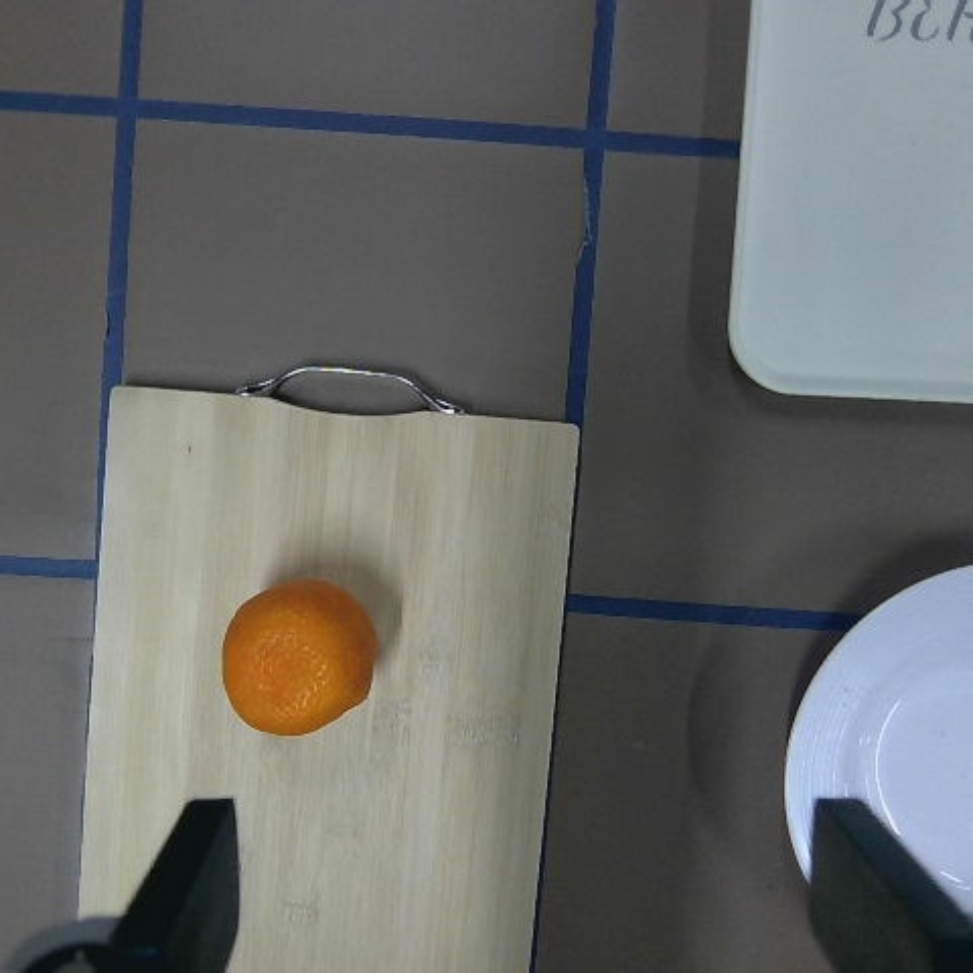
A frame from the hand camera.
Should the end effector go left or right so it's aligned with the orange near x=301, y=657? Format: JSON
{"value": "left"}
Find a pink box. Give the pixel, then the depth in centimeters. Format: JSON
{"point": null, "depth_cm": null}
